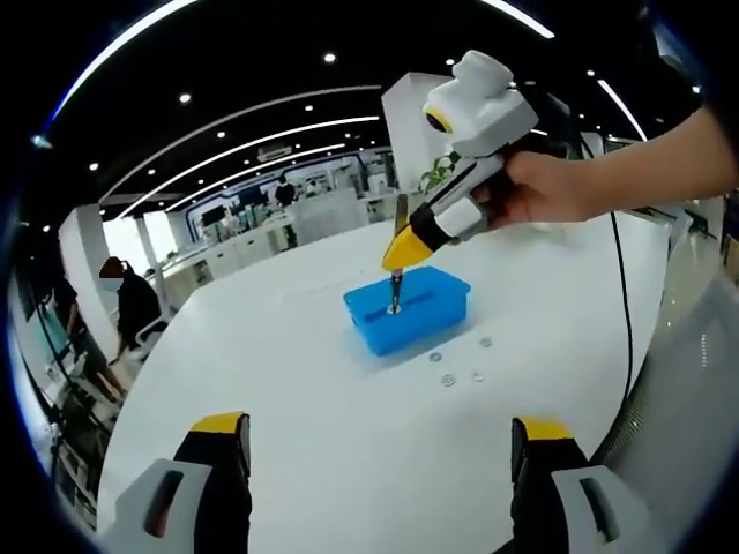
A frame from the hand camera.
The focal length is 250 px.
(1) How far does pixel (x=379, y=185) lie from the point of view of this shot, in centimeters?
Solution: 325.8 cm
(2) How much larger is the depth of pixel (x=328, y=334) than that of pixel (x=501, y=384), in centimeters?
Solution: 16.0 cm
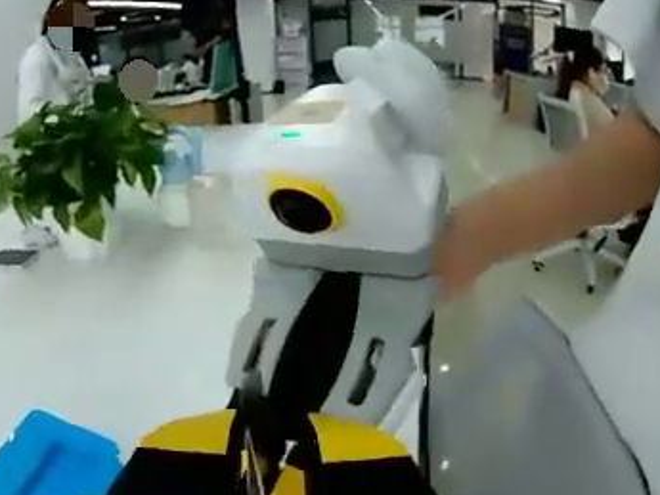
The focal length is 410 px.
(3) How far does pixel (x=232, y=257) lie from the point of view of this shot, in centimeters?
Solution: 70.5 cm
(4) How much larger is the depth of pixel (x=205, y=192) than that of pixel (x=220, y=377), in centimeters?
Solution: 21.3 cm
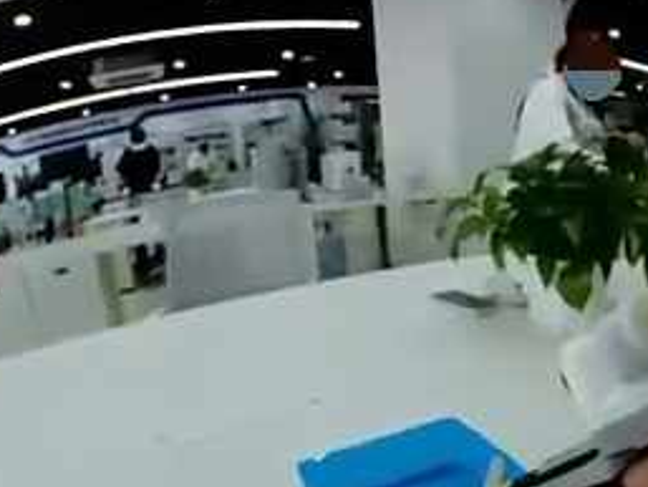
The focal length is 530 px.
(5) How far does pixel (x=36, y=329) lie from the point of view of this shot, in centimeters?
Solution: 243.0 cm
